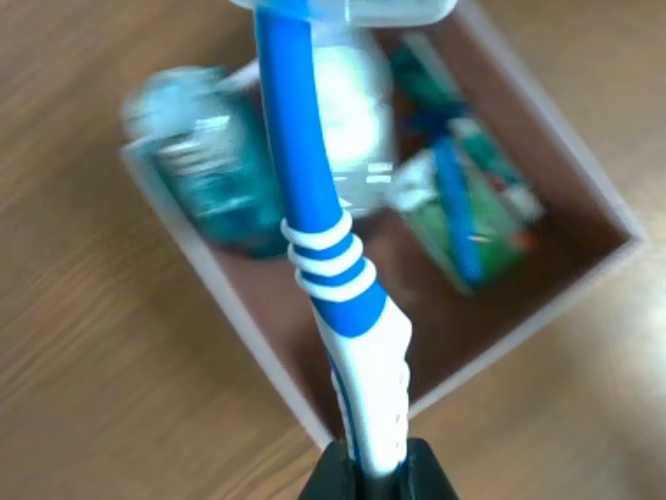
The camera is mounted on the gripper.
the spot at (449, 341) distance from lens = 363 millimeters.
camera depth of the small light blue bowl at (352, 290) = Not in this picture.
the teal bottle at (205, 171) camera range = 242 millimeters.
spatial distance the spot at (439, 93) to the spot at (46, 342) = 302 millimeters.
